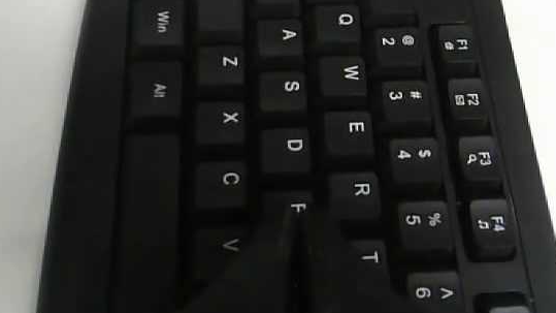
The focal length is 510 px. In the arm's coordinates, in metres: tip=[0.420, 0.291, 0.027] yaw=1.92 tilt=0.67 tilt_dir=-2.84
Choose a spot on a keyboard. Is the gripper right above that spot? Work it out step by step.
Keyboard: pixel (183, 23)
Where the gripper would land: (291, 271)
Offset right in the image ≈ -0.036 m
Offset up in the image ≈ 0.077 m
Image right, in the arm's axes = (cos(yaw), sin(yaw)) = (cos(1.92), sin(1.92)) = (-0.342, 0.940)
Image up, in the arm's axes = (-sin(yaw), cos(yaw)) = (-0.940, -0.342)
Move = offset right * image right + offset up * image up = -0.036 * (-0.342, 0.940) + 0.077 * (-0.940, -0.342) = (-0.060, -0.060) m
New position = tip + move = (0.420, 0.291) + (-0.060, -0.060) = (0.360, 0.231) m
Length of the move = sqrt((-0.060)^2 + (-0.060)^2) = 0.085 m
Lined up (within 0.02 m)? 0.085 >= 0.02, so no
